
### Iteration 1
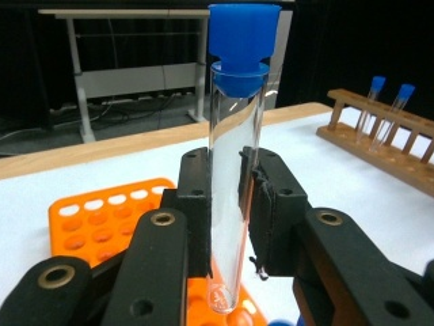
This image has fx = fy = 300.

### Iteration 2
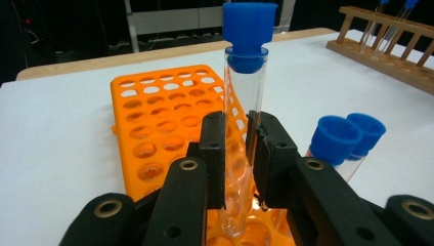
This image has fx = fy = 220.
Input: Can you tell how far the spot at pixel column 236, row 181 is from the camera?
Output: ~92 mm.
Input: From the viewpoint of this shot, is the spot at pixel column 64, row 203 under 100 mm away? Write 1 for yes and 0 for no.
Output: 0
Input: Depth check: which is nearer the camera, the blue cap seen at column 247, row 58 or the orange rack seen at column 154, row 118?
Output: The blue cap.
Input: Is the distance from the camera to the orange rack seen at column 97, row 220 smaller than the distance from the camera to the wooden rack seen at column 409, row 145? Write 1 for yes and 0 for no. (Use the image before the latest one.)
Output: 1
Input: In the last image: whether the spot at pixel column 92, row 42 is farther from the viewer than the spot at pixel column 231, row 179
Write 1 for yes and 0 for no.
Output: 1
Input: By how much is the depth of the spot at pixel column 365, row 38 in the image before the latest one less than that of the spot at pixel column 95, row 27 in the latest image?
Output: 278 mm.
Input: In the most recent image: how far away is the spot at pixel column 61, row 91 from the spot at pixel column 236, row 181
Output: ~335 mm.
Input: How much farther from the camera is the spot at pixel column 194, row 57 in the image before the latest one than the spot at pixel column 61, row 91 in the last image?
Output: 1988 mm.
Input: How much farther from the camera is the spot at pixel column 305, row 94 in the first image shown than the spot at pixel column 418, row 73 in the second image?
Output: 1121 mm.
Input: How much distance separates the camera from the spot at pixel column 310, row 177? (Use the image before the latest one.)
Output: ~441 mm.
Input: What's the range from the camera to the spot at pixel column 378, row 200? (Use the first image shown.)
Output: ~407 mm.
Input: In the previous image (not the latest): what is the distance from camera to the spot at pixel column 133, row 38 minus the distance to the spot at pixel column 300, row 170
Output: ~1451 mm.
